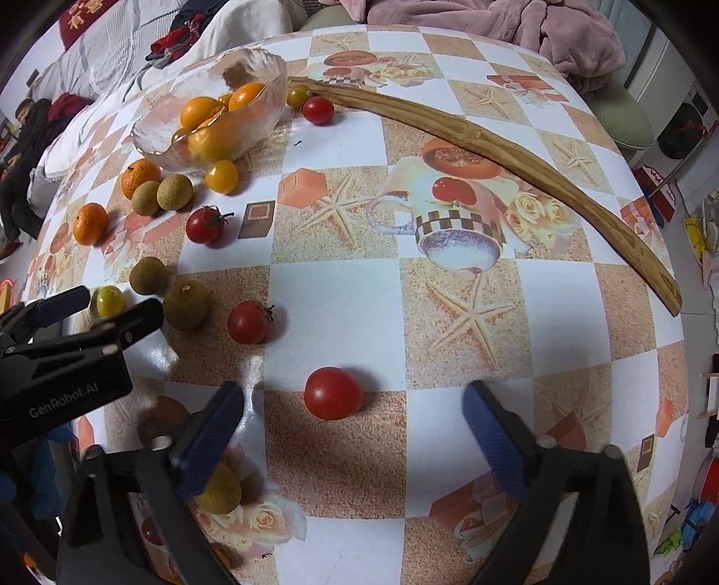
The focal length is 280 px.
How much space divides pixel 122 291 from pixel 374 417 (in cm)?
18.6

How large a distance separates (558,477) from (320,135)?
214 mm

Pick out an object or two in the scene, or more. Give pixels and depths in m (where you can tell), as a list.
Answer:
- longan [220,491]: 0.095 m
- glass bowl [265,117]
- long curved wooden stick [517,151]: 0.139 m
- red tomato [334,393]: 0.103 m

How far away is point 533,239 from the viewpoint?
13.3 centimetres

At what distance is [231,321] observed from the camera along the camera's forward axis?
0.117m

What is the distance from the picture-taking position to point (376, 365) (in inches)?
4.82

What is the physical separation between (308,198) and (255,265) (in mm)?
49

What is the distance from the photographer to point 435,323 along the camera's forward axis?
0.125 meters

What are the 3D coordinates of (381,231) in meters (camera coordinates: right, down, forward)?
(0.015, -0.040, 0.140)

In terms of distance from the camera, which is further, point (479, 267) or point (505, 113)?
point (505, 113)

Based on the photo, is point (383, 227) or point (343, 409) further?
point (383, 227)

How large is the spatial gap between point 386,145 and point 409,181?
0.034 m

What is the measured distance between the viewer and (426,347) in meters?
0.123

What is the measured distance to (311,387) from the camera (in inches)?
4.13

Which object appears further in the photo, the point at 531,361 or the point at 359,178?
the point at 359,178

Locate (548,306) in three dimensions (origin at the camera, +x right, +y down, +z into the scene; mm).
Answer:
(106, 0, 122)

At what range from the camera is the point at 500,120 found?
6.34 inches

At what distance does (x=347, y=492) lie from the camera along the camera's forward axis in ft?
0.351
